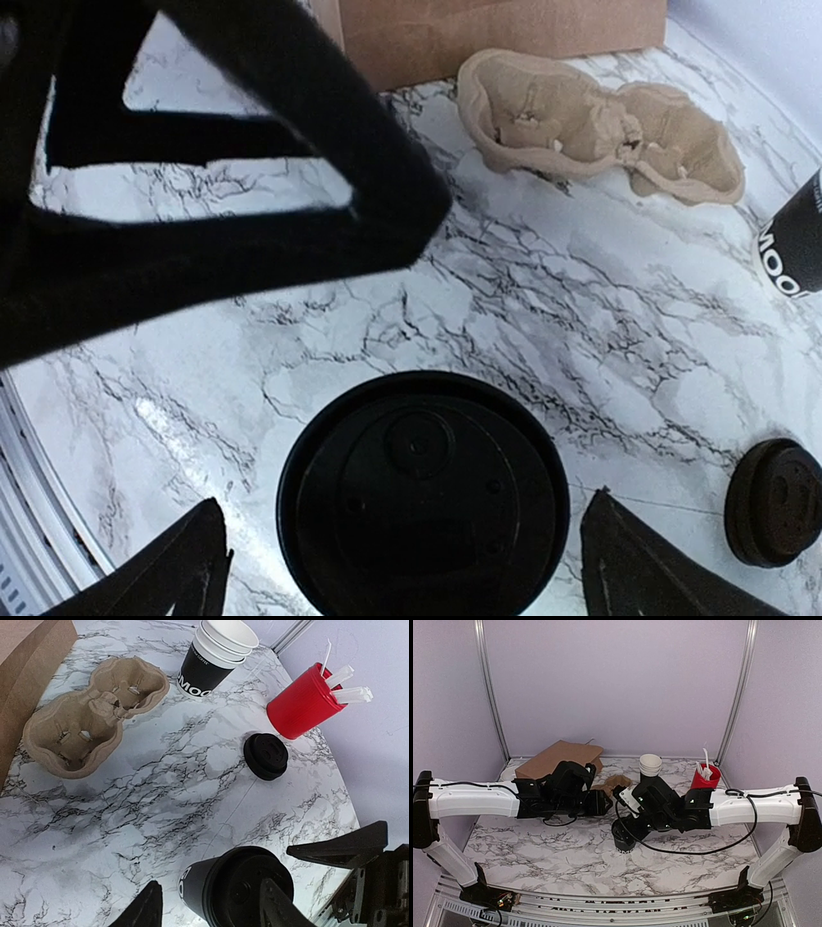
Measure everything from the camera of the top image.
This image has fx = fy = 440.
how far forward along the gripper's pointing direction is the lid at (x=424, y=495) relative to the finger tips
Approximately 17mm
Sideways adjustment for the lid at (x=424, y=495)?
Right 5mm
